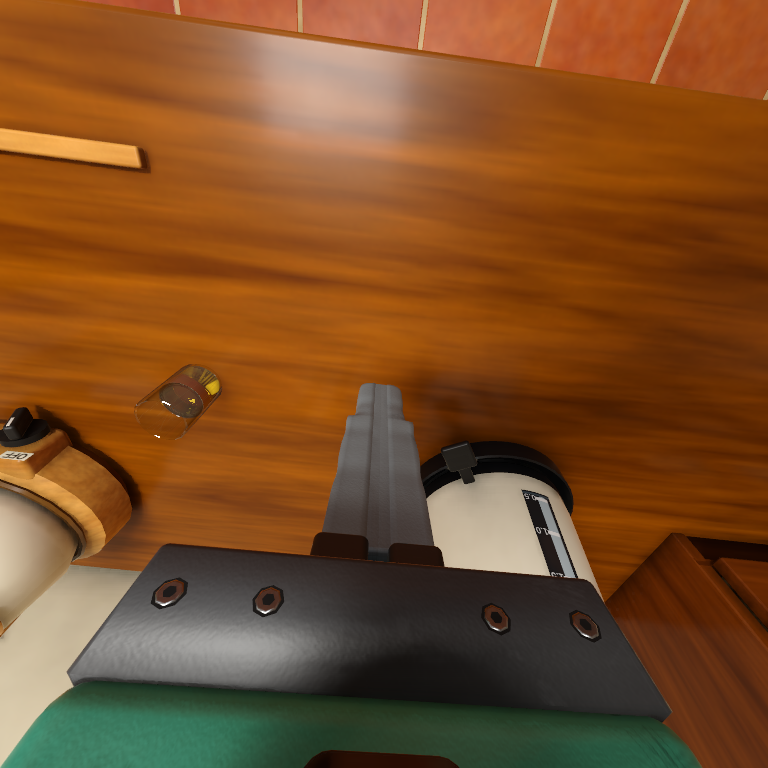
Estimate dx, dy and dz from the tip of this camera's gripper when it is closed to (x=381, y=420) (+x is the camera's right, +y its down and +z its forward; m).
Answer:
(0.001, 0.007, -0.039)

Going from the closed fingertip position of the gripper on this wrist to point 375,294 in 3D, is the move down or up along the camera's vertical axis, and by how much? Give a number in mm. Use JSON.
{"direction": "up", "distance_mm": 78}

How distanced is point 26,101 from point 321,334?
0.225m

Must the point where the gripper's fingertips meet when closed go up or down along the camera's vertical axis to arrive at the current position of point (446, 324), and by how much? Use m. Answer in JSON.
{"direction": "up", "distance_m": 0.056}

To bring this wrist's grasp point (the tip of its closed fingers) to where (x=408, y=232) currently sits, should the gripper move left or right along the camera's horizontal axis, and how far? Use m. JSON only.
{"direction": "right", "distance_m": 0.020}

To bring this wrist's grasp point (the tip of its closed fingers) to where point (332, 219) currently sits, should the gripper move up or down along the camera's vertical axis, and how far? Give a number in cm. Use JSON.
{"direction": "up", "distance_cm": 12.3}

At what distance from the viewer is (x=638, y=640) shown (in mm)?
405

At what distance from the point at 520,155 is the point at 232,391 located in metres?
0.293

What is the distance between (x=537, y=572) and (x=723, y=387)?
23.7cm

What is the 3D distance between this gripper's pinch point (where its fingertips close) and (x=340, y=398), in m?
0.136

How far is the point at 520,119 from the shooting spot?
189 millimetres

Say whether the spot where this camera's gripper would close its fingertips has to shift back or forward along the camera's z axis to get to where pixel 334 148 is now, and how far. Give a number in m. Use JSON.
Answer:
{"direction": "forward", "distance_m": 0.032}

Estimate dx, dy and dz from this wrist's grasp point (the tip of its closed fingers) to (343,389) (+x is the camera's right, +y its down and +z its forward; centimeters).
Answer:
(-3.5, -0.2, 12.5)

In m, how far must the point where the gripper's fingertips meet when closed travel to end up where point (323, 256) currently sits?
0.129

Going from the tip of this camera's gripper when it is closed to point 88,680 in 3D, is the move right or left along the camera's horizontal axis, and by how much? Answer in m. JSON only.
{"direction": "left", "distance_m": 0.035}

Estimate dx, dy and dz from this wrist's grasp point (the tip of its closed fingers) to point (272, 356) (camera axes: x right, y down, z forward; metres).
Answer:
(-0.096, -0.032, 0.110)

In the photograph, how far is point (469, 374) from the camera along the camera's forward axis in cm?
28.0

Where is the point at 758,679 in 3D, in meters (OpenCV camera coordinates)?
(0.340, 0.268, 0.284)

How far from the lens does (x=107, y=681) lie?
0.039 m

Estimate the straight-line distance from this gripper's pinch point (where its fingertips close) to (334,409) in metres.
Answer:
0.145
